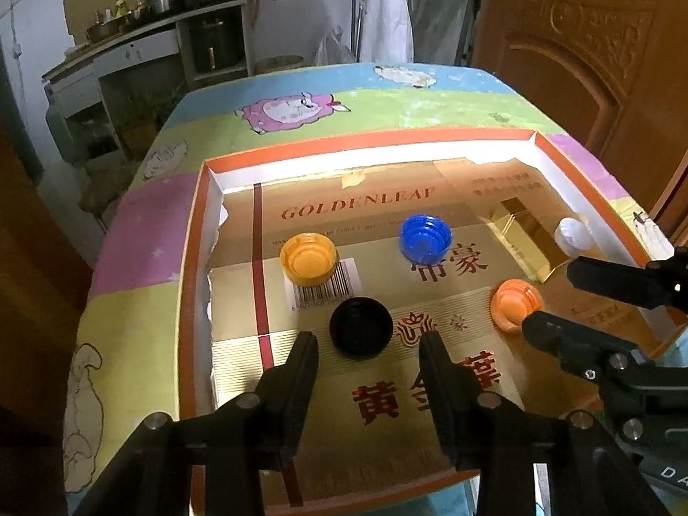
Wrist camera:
Query: Treated as a south-up map, would the black cap at (x=361, y=321) lie to the south of the blue cap at (x=425, y=235)?
Result: no
Query: If a box is put right beside the yellow-orange cap at (x=310, y=254) on its left-hand side in the picture, is it horizontally closer to the blue cap at (x=425, y=235) than the yellow-orange cap at (x=310, y=254) is?
Result: no
Query: A horizontal line sweeps up the photo from the bottom edge. Which of the black cap at (x=361, y=321) or the blue cap at (x=425, y=235) does it touch first?
Result: the black cap
Query: If a sideways scanning beam hits the blue cap at (x=425, y=235) after the yellow-orange cap at (x=310, y=254), is it travelling toward the right or left?
Result: right
